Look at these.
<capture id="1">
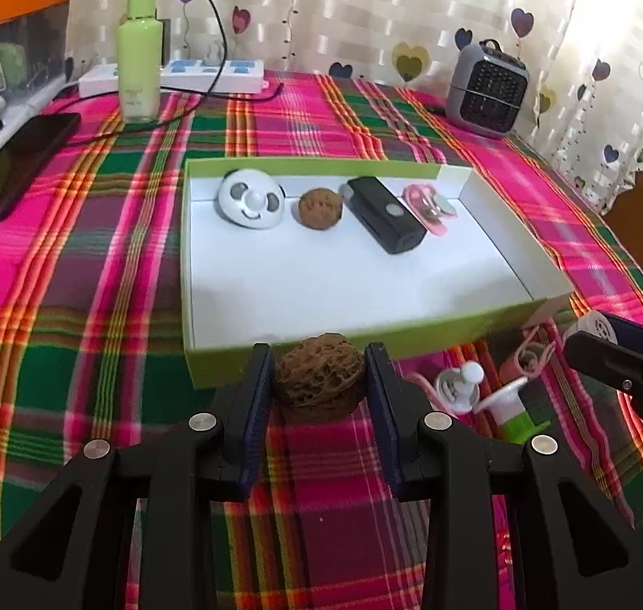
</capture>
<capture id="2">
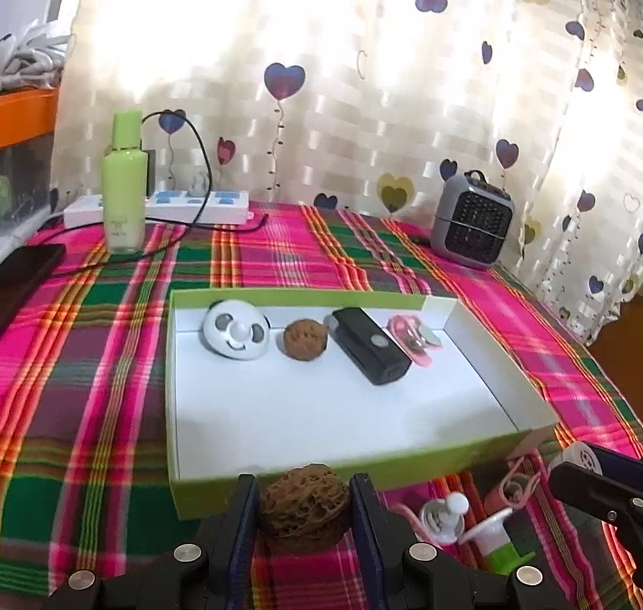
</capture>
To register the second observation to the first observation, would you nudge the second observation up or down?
up
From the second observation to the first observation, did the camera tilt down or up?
down
